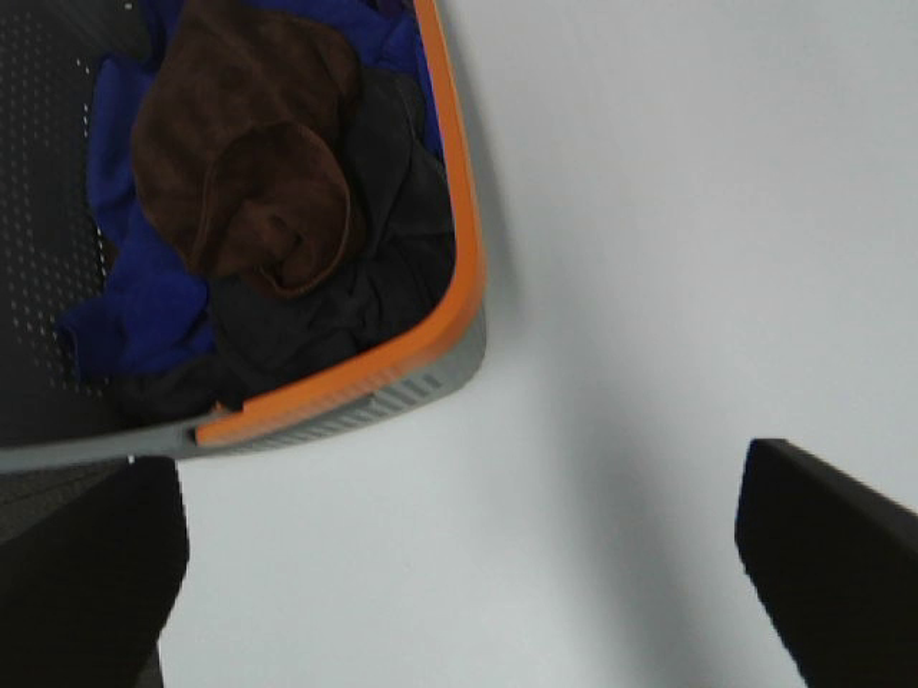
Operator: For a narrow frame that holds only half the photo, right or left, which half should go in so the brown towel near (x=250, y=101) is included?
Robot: left
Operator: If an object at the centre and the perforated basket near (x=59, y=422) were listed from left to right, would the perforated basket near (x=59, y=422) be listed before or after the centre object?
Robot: before
